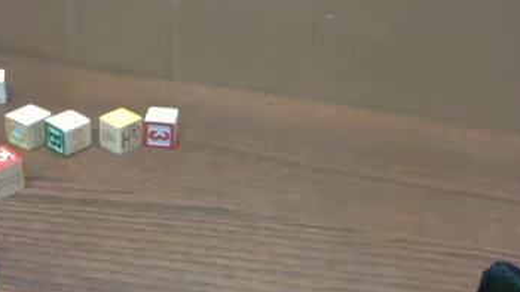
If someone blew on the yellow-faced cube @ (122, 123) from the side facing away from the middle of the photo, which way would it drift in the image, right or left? Right
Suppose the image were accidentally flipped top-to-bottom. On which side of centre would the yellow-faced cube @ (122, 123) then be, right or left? Left
